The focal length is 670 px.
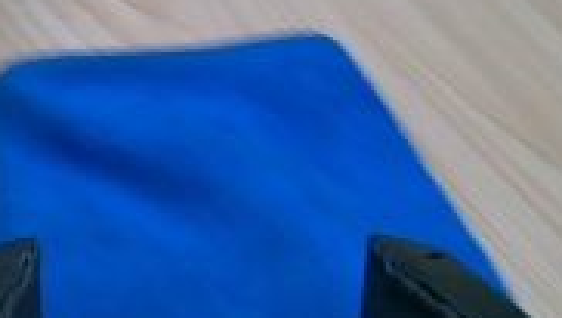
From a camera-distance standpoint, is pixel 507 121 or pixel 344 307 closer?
pixel 344 307

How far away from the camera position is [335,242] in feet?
0.702

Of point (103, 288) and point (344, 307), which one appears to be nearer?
point (103, 288)

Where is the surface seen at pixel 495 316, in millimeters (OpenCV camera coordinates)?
(24, 18, 81)

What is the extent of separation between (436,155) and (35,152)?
138 mm

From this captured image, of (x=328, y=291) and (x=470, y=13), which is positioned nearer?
(x=328, y=291)

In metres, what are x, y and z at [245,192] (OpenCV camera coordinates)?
(-0.012, 0.011, 0.215)

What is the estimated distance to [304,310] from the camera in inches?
7.73

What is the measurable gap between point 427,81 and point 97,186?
0.445 feet

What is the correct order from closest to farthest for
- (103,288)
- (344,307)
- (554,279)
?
(103,288) < (344,307) < (554,279)

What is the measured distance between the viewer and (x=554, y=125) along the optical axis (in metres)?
0.277

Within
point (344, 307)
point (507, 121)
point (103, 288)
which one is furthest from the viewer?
point (507, 121)

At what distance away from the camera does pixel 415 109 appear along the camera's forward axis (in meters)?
0.261

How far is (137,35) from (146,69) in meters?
0.022

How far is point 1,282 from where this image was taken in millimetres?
82

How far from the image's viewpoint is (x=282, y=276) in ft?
0.660

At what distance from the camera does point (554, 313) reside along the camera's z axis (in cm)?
22.3

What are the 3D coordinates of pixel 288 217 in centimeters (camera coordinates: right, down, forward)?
(0.2, 1.9, 21.5)

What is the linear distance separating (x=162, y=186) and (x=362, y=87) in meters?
0.085

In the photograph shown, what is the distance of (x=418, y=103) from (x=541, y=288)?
0.256 ft

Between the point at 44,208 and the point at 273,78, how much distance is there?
95mm

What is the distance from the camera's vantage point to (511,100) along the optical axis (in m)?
0.279

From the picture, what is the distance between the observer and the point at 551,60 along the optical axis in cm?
30.0
